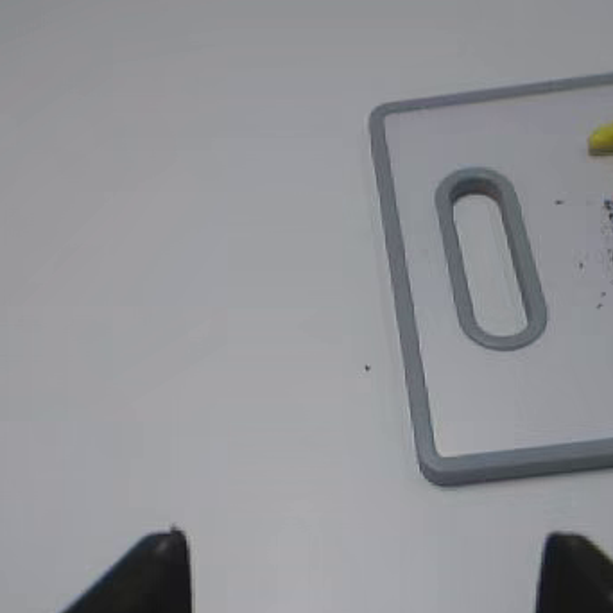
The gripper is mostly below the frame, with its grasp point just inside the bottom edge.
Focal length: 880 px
Prompt: Checking alignment with the board near (x=423, y=321): does the arm go left or right?
Response: right

Prompt: What's the approach-axis offset to the board near (x=423, y=321) from the fingertips in inches?
Response: 11.4

